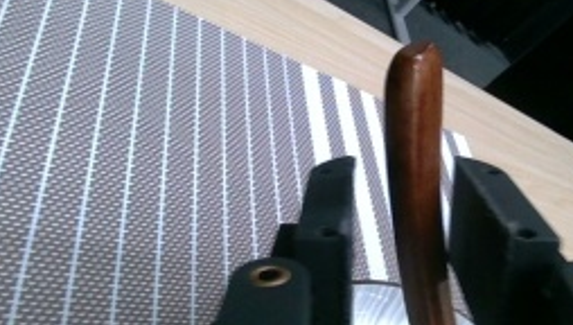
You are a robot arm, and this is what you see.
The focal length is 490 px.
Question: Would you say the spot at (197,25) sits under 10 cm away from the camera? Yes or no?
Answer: no

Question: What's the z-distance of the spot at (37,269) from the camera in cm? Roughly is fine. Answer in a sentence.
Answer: The distance from the camera to the spot at (37,269) is 16 cm.

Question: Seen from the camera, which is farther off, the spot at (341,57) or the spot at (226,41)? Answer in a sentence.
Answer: Between the spot at (341,57) and the spot at (226,41), the object deeper in the scene is the spot at (341,57).

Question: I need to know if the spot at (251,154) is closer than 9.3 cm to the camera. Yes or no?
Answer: no

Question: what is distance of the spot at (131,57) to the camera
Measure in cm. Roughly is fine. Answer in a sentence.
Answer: In this image, the depth of the spot at (131,57) is roughly 22 cm.

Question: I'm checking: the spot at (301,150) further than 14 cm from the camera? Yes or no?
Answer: yes

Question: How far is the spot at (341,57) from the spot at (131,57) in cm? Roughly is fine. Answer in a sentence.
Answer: Taking depth into account, the spot at (341,57) and the spot at (131,57) are 15 cm apart.

